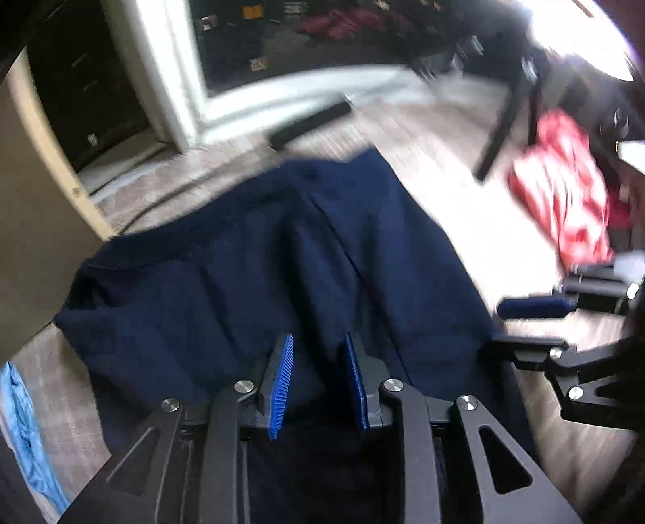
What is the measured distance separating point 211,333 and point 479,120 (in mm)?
382

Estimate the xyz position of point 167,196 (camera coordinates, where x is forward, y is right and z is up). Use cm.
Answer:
(17.3, -12.5, 6.3)

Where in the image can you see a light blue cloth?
(24, 427)

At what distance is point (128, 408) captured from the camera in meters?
0.092

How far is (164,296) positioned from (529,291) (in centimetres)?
26.2

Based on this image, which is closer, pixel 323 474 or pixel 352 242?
pixel 323 474

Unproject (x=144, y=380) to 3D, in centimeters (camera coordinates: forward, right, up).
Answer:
(10.0, -9.3, -5.8)

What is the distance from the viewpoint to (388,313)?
120 mm

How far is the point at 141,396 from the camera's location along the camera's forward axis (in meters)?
0.095

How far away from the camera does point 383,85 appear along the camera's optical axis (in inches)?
9.46

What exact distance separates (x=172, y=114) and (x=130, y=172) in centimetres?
7.7

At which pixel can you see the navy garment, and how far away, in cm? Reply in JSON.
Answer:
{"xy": [262, 274], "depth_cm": 13.3}

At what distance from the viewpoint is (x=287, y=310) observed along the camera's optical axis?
0.126 meters

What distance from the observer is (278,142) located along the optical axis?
18.8cm

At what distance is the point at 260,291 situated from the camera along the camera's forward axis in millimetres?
130

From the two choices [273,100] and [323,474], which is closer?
[323,474]

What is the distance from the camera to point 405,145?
7.84 inches

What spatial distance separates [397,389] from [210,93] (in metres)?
0.285

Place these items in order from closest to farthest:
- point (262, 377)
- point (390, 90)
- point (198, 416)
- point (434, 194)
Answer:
point (198, 416), point (262, 377), point (434, 194), point (390, 90)
